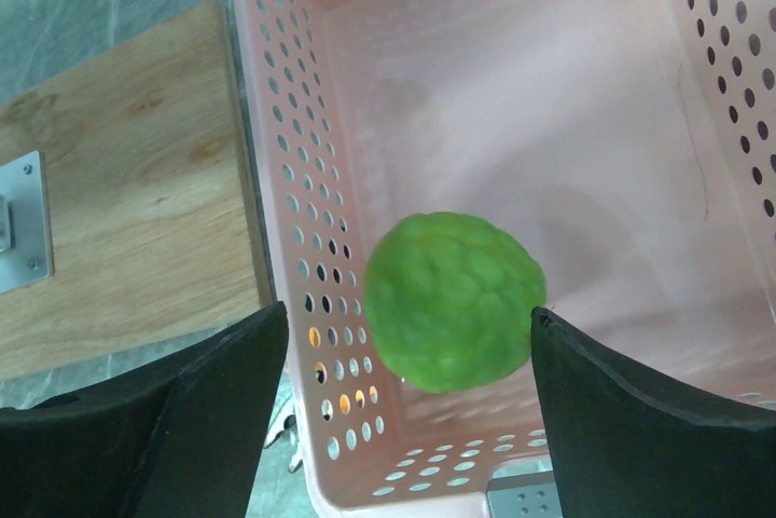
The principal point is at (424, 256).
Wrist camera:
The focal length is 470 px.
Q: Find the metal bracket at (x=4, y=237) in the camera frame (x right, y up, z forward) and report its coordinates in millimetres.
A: (-313, 14, 345)
